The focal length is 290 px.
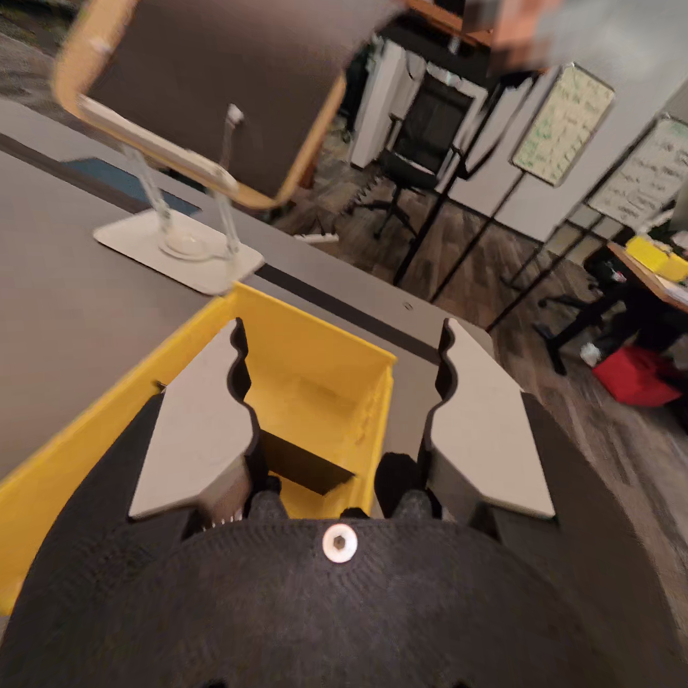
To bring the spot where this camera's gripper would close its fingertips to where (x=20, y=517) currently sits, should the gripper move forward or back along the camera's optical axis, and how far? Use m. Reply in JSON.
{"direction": "forward", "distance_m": 0.024}

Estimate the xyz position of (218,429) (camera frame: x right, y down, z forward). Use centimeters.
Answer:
(-3.2, 2.2, 7.4)

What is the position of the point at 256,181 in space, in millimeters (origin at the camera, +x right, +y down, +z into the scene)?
(-111, -208, 369)

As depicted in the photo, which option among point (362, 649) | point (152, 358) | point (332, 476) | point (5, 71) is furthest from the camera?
point (5, 71)

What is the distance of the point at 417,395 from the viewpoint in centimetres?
46.0

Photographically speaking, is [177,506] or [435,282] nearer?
[177,506]

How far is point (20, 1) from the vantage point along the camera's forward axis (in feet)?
11.350

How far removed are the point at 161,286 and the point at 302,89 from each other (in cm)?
33.6

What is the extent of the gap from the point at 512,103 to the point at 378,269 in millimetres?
2931

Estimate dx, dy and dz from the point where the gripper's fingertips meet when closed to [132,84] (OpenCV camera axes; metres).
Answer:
(-0.273, -0.319, 0.219)

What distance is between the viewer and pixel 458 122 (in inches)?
90.69

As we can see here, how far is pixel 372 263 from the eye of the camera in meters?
2.189

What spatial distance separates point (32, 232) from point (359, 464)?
0.571 meters

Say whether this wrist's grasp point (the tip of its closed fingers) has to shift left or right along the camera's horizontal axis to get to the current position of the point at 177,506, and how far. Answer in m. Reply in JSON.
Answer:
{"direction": "left", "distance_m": 0.034}

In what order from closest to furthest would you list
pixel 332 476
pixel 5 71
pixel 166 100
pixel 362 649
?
1. pixel 362 649
2. pixel 332 476
3. pixel 166 100
4. pixel 5 71

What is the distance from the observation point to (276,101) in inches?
14.67

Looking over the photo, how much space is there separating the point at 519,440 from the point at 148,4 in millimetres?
633

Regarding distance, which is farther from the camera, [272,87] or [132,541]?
[272,87]

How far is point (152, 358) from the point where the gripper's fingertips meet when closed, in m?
0.189

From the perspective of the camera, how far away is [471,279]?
8.552 ft

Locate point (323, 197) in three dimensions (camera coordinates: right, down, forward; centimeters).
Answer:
(-19.7, -137.9, 271.9)

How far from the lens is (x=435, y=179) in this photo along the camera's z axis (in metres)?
2.309

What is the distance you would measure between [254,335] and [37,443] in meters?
0.225

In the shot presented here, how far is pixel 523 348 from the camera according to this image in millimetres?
2080

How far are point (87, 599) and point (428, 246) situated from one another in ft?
9.980

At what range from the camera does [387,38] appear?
1.216 metres
